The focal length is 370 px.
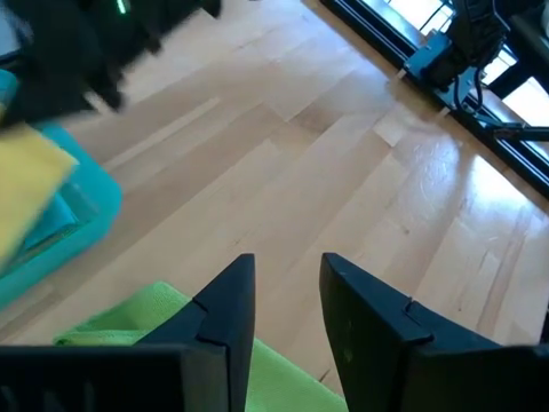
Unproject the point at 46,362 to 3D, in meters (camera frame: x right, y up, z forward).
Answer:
(-0.022, -0.015, 0.033)

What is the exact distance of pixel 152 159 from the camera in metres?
0.43

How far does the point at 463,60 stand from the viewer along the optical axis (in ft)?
2.21

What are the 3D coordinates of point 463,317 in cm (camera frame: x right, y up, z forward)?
(25.2, -15.0, 51.0)

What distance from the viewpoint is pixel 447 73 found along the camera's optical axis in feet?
2.29

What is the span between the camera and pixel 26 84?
228mm

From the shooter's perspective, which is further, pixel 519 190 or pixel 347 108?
pixel 519 190

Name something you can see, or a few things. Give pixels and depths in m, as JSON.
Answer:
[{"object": "tray", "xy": [90, 206], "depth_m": 0.332}]

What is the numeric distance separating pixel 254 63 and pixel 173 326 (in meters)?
0.57

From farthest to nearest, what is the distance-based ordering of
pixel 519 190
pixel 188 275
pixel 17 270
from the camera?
pixel 519 190 → pixel 188 275 → pixel 17 270

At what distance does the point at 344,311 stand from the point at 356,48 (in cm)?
72.2

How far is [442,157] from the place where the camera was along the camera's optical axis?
0.66 metres

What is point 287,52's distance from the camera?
62.2 cm

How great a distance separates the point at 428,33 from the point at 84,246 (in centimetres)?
83.0

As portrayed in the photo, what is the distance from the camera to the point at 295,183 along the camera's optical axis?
1.637ft

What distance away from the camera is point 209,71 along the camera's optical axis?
0.53 m

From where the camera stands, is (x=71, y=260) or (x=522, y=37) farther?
(x=522, y=37)

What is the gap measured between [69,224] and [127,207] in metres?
0.08
